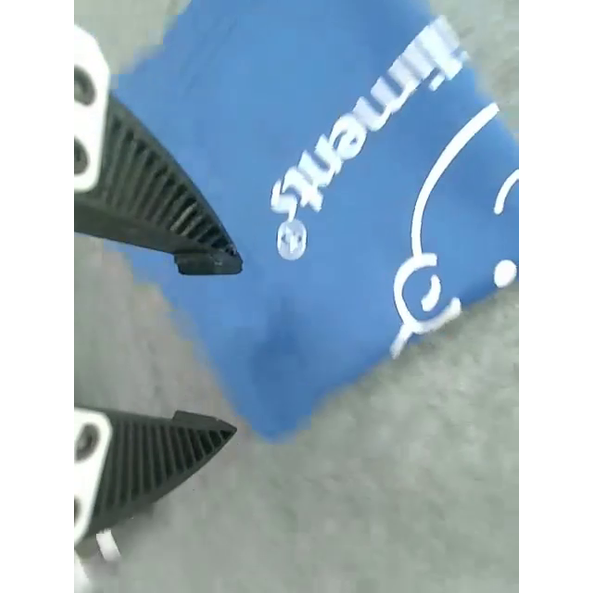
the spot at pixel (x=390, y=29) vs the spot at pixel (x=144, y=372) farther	The spot at pixel (x=144, y=372)
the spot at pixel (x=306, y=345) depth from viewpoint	0.198 m
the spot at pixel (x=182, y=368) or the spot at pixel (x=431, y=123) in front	The spot at pixel (x=431, y=123)
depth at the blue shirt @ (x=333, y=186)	0.186 m
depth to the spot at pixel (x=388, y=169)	0.180 m
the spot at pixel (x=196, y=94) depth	0.193 m
